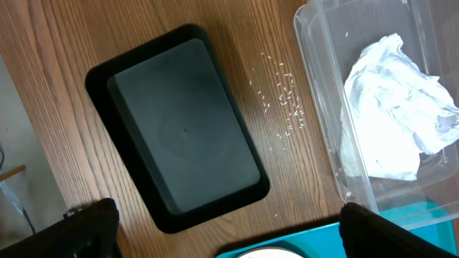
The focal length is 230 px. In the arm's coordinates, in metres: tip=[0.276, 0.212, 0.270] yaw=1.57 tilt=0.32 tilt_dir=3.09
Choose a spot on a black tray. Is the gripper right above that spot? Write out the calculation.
Black tray: at (158, 90)
Going straight down, the gripper lands at: (226, 127)
Gap right in the image ≈ -0.107 m
Gap up in the image ≈ 0.058 m
Image right, in the arm's axes = (cos(yaw), sin(yaw)) = (cos(1.57), sin(1.57)) = (0.001, 1.000)
Image up, in the arm's axes = (-sin(yaw), cos(yaw)) = (-1.000, 0.001)
Move = gap right × image right + gap up × image up = -0.107 × (0.001, 1.000) + 0.058 × (-1.000, 0.001) = (-0.058, -0.107) m
New position = tip + move = (0.276, 0.212) + (-0.058, -0.107) = (0.218, 0.105) m
Length of the move = √((-0.058)² + (-0.107)²) = 0.122 m
Lined up (within 0.02 m)? 0.122 ≥ 0.02, so no
